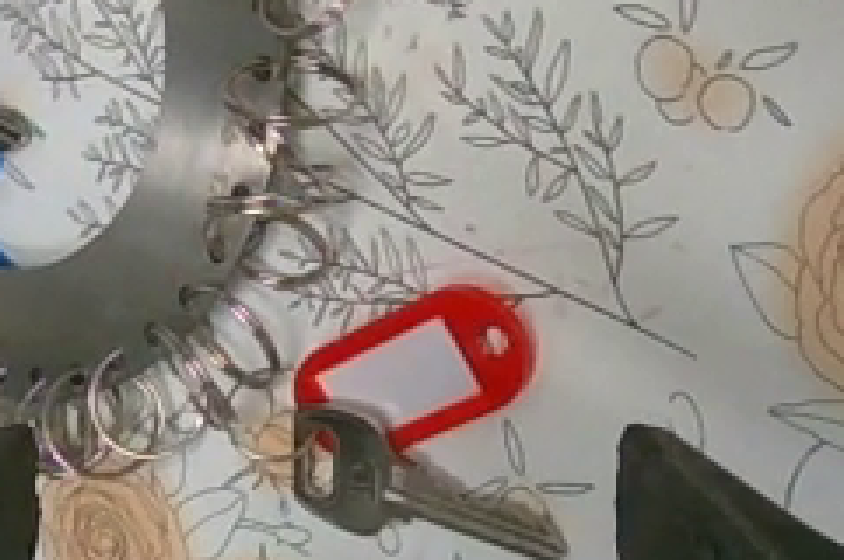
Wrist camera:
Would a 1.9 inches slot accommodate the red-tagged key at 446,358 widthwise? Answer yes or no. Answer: yes
